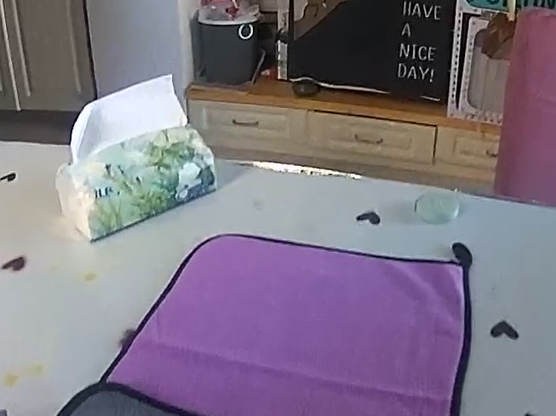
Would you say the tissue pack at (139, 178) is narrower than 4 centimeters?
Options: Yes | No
No
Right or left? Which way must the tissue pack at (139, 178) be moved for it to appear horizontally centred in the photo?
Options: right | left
right
